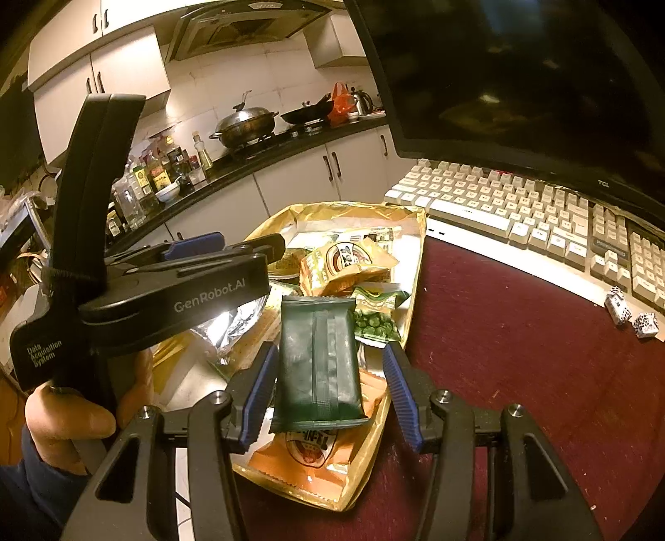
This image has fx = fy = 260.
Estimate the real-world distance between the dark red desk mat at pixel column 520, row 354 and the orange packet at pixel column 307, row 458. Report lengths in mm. about 167 mm
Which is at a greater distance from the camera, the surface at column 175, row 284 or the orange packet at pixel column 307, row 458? the orange packet at pixel column 307, row 458
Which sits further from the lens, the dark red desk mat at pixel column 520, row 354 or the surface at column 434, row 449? the dark red desk mat at pixel column 520, row 354
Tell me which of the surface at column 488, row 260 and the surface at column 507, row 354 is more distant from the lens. the surface at column 488, row 260
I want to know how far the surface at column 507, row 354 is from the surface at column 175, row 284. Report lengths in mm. about 209 mm
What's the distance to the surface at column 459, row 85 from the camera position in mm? about 247 mm
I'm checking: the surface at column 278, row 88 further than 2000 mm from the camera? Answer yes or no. no
